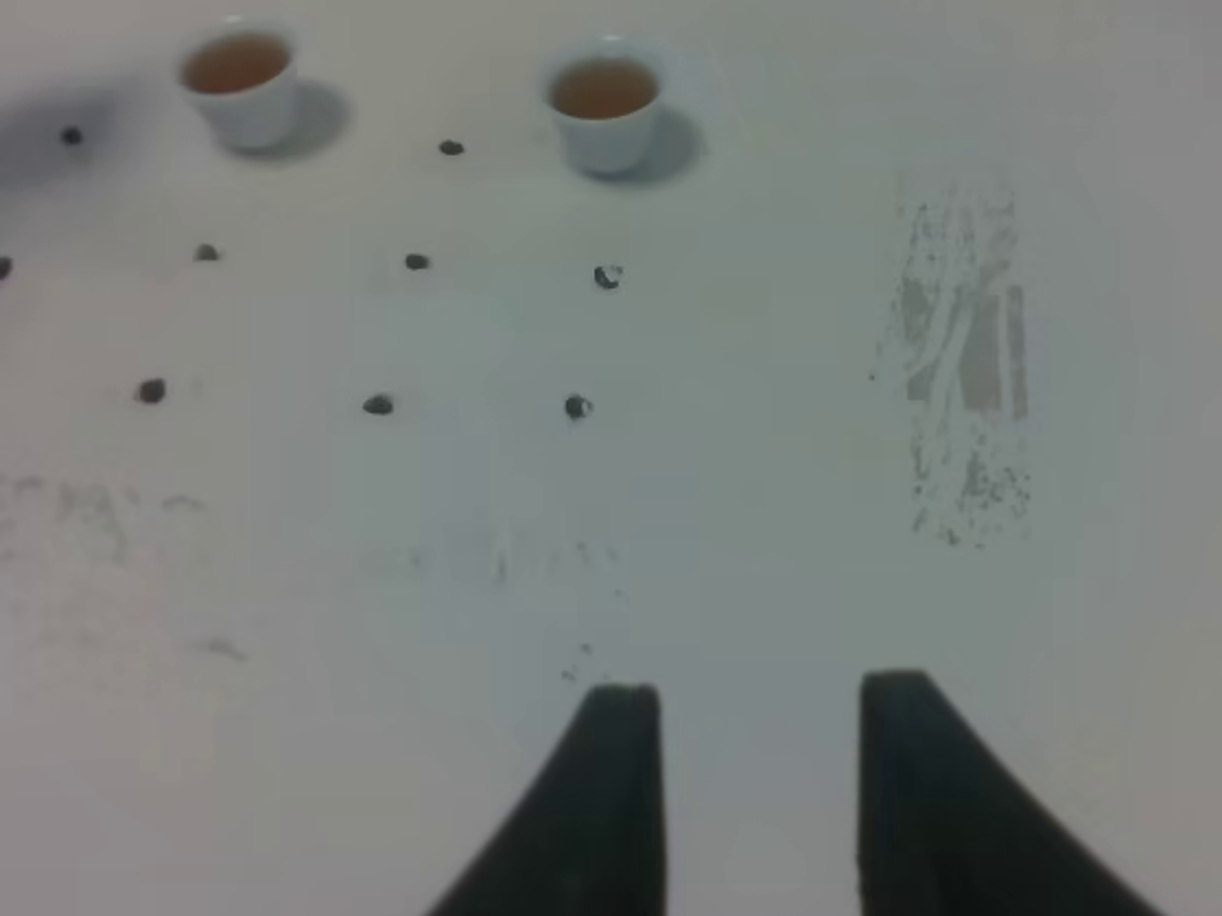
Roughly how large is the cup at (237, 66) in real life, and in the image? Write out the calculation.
Real span ≈ 5.6 cm
Endpoints: (237, 18), (237, 149)
Span in the image = 149 - 18 = 131 px
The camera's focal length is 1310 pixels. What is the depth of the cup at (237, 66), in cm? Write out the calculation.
Depth = focal length · real span / span in the image = 1310 · 5.6 / 131 = 56.0 cm
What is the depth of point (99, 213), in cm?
56.9
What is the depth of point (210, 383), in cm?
50.1
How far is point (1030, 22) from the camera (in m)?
0.624
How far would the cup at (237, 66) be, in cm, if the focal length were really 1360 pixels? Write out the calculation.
Depth = focal length · real span / span in the image = 1360 · 5.6 / 131 = 58.1 cm
